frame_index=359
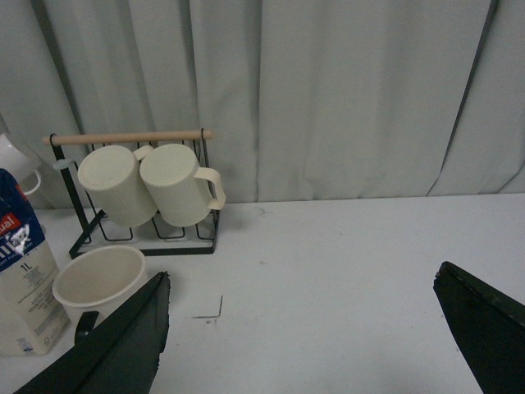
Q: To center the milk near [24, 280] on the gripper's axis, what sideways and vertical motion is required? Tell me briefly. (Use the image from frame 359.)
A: You'd go 247 millimetres to the left and 160 millimetres down.
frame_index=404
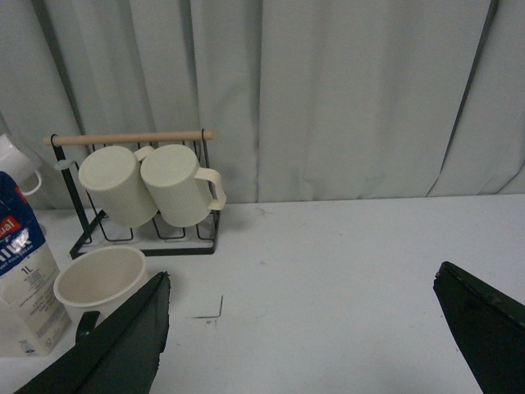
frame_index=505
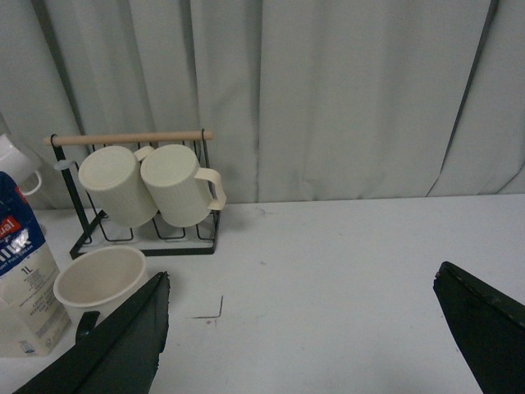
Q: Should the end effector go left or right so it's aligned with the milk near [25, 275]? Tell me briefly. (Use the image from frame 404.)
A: Going by the photo, left.
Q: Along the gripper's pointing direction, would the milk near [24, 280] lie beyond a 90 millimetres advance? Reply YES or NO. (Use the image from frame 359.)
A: YES.
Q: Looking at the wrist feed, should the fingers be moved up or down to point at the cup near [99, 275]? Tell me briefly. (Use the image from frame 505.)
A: Should be down.
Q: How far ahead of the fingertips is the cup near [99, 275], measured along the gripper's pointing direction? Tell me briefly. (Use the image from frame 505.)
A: About 220 millimetres along the axis.
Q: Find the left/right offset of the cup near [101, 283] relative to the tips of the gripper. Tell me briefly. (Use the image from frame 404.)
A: 208 millimetres to the left, more or less.
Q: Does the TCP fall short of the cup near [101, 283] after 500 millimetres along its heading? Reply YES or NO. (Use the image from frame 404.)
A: NO.
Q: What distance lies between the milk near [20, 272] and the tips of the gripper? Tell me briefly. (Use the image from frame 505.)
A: The milk near [20, 272] is 332 millimetres away.
